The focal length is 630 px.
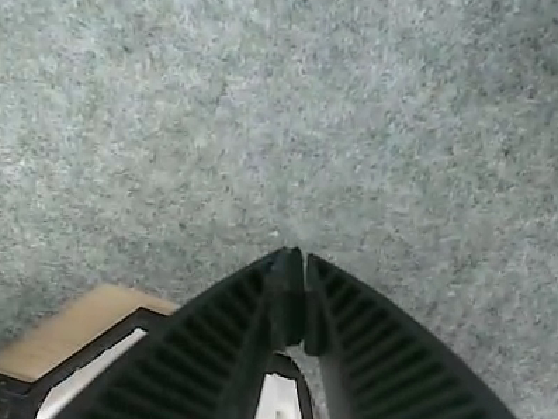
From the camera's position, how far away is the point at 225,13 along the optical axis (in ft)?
0.658

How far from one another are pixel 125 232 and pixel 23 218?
0.036 metres

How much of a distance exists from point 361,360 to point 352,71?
12.5 cm

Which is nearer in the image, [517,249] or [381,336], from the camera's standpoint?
[381,336]

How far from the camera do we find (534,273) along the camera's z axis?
0.231 meters

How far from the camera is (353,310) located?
11.3 centimetres

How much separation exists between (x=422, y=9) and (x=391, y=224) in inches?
3.02

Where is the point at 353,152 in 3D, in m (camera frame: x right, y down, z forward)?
(0.026, -0.020, 0.217)

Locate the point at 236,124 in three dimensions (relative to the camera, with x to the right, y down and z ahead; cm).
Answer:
(-1.4, -2.9, 21.6)

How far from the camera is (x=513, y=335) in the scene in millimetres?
243

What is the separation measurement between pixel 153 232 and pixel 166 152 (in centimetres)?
3.2

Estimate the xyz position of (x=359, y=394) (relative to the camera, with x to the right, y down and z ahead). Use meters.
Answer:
(0.012, 0.027, 0.095)

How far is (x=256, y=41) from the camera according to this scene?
0.668 ft

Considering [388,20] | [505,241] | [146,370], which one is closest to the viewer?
[146,370]

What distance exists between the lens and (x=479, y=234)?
0.742 ft

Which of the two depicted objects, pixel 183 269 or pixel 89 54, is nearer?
pixel 89 54

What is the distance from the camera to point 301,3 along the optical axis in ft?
0.647

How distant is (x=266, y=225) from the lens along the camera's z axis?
0.231 meters

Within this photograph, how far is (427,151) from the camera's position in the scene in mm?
215

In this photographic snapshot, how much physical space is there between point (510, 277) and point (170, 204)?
0.420ft

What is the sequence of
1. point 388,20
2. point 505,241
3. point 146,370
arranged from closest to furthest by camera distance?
point 146,370 < point 388,20 < point 505,241

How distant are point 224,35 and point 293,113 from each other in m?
0.034

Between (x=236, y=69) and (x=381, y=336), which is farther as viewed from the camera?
(x=236, y=69)
